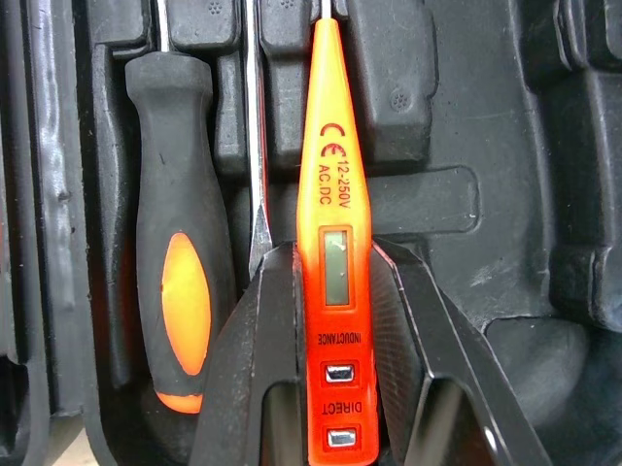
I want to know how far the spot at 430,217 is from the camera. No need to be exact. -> 0.11 m
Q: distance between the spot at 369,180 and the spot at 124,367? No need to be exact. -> 0.08 m
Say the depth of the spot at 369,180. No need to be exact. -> 0.11 m
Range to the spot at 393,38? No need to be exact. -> 0.09 m
